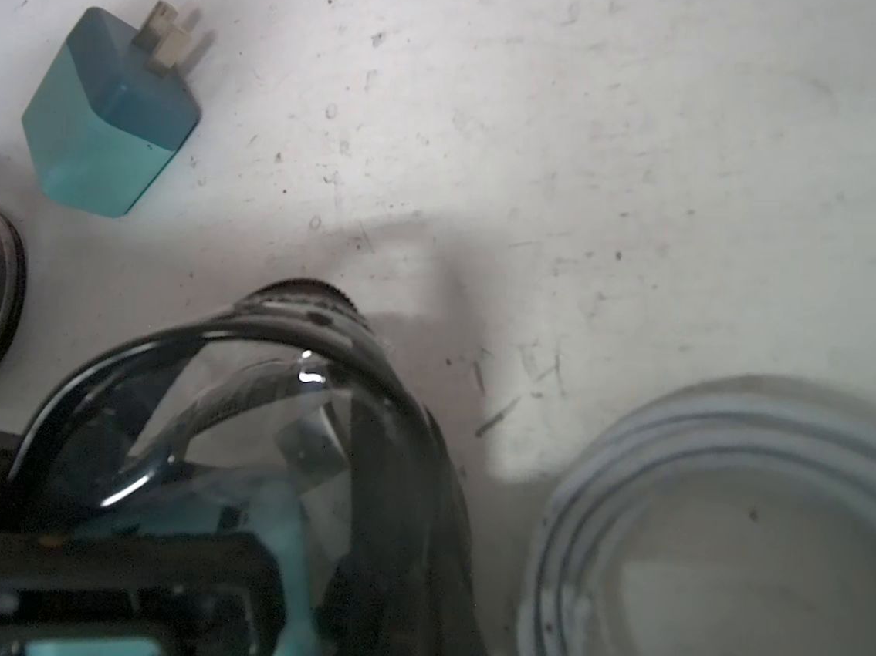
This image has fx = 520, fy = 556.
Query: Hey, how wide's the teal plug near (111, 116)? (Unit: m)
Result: 0.045 m, roughly.
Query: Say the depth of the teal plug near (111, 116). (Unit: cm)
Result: 14.6 cm from the camera.
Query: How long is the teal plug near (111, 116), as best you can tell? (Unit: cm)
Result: Estimated 6.5 cm.
